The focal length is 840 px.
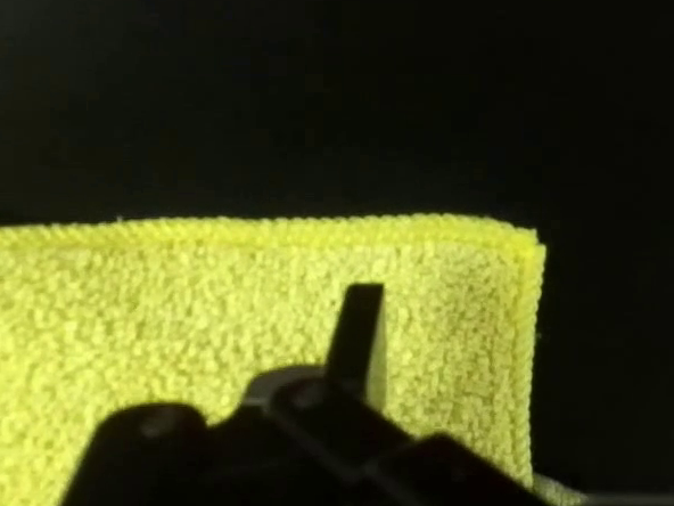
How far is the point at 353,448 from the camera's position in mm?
103

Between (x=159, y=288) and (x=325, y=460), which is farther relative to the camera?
(x=159, y=288)

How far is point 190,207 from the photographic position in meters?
0.183

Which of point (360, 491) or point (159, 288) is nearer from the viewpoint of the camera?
point (360, 491)

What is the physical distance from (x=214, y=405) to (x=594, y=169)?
3.84 inches

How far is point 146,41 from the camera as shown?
0.171 metres

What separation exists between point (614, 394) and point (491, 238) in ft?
0.176

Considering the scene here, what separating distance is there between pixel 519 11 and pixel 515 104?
2.0 centimetres

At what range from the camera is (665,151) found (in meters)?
0.178

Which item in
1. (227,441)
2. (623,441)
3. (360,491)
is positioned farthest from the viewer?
(623,441)

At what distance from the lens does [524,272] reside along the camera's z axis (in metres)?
0.186

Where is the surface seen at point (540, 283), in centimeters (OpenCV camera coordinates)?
(4.6, 0.7, 18.7)

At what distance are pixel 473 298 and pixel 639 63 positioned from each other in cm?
6.4

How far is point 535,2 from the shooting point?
16.7 cm

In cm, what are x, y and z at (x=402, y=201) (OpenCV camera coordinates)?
(1.4, -1.1, 18.3)

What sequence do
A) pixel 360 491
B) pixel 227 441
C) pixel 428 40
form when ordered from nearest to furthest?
1. pixel 360 491
2. pixel 227 441
3. pixel 428 40

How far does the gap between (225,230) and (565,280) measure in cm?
7.7

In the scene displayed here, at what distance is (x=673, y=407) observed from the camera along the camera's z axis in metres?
0.202

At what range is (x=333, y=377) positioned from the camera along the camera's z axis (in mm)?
125

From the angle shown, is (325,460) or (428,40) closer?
(325,460)

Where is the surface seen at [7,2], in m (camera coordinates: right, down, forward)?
(-0.063, -0.048, 0.168)

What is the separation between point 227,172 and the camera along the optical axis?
180 mm

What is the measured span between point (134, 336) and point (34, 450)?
0.106ft
